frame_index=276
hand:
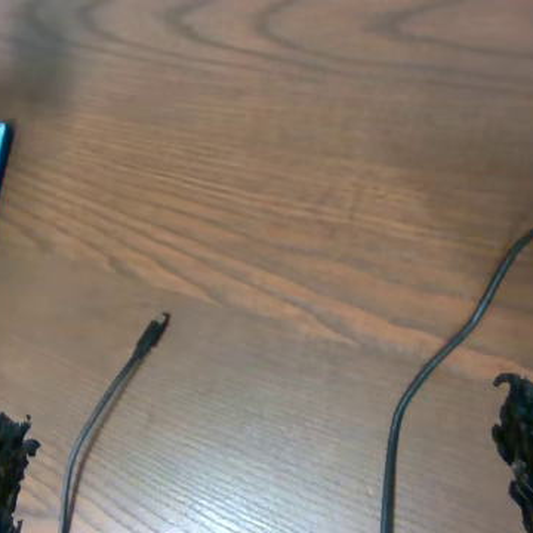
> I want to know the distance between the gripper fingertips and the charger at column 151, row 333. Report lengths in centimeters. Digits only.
26.7
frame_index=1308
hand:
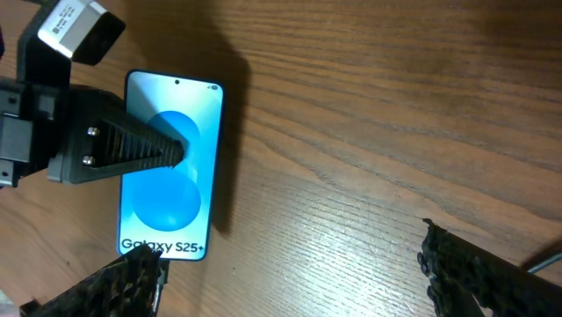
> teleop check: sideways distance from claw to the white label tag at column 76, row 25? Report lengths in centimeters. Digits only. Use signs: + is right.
-12.8
